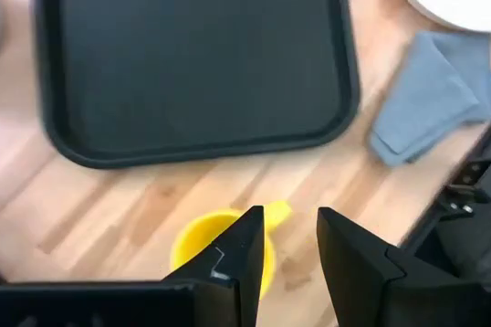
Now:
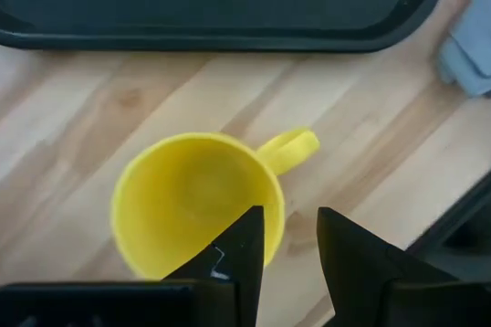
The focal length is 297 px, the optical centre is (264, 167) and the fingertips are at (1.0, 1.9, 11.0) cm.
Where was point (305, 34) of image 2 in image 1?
[277, 140]
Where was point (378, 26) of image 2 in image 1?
[325, 128]
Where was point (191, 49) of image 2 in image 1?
[205, 158]
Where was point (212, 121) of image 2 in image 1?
[221, 202]
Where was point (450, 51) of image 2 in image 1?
[373, 140]
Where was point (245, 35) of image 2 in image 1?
[239, 145]
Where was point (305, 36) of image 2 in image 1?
[277, 142]
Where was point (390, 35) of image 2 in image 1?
[333, 132]
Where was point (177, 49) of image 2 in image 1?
[196, 159]
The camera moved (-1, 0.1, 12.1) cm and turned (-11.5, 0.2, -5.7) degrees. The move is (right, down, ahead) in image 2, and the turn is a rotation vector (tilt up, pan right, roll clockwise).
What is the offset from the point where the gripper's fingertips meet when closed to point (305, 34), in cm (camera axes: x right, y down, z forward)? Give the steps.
Same point in image 1: (277, 140)
Lens distortion: small
Corrected for the turn = (277, 140) rotated by (11.5, -0.2, 5.7) degrees = (282, 80)
Parallax in y = 80 − 34 = 46 px
Pixels from centre = 80 − 167 = -87 px
Depth = (focal length × move down − pixels from centre × move ahead) / parallax = (297 × 0.1 − (-87) × 12.1) / 46 = (29.7 − (-1052.7)) / 46 = 1082.4 / 46 = 23.5 cm
Right of the camera = (x − centre x) × depth / focal length = (305 − 264) × 23.5 / 297 = 3.2 cm
Down from the camera = (y − centre y) × depth / focal length = (34 − 167) × 23.5 / 297 = -10.5 cm
Offset = (right, down, depth) − fingertips = (3.2, -10.5, 23.5) − (1.0, 1.9, 11.0) = (2.2, -12.4, 12.5) cm
Between the fingers? no
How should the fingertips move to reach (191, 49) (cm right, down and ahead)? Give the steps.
Same point in image 1: (205, 158)
Lens distortion: small
Corrected for the turn = (205, 158) rotated by (11.5, -0.2, 5.7) degrees = (206, 91)
Parallax in y = 91 − 49 = 42 px
Pixels from centre = 91 − 167 = -76 px
Depth = (focal length × move down − pixels from centre × move ahead) / parallax = (297 × 0.1 − (-76) × 12.1) / 42 = (29.7 − (-919.6)) / 42 = 949.3 / 42 = 22.6 cm
Right of the camera = (x − centre x) × depth / focal length = (191 − 264) × 22.6 / 297 = -5.6 cm
Down from the camera = (y − centre y) × depth / focal length = (49 − 167) × 22.6 / 297 = -9.0 cm
Offset = (right, down, depth) − fingertips = (-5.6, -9.0, 22.6) − (1.0, 1.9, 11.0) = (-6.6, -10.9, 11.6) cm
Between the fingers? no
